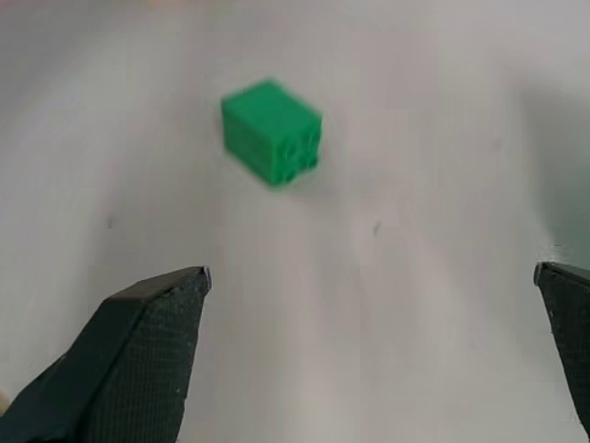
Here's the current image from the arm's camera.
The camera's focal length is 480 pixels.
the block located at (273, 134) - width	5.5 centimetres
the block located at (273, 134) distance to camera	22.2 centimetres
